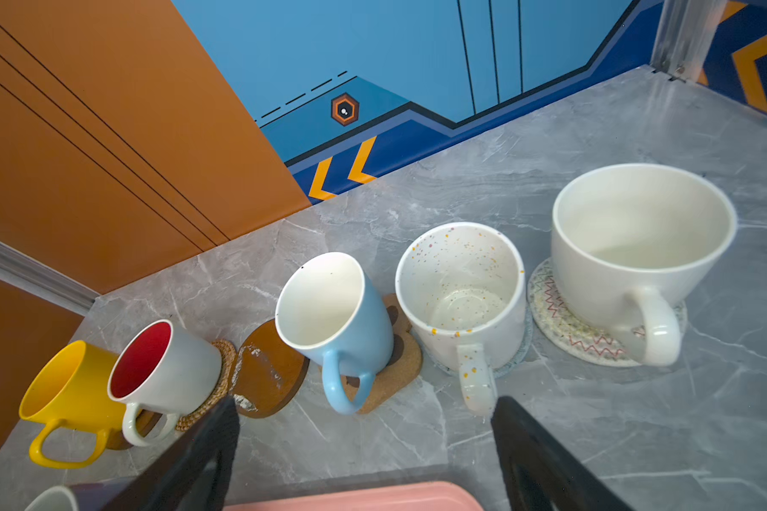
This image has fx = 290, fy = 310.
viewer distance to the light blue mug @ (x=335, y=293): 0.279 metres
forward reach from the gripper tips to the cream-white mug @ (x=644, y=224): 0.128 metres
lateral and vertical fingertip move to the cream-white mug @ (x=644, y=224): right 0.201 metres, then up 0.008 metres
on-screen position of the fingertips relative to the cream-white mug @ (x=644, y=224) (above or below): below
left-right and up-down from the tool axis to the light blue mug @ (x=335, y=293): left 0.030 metres, then down 0.075 metres
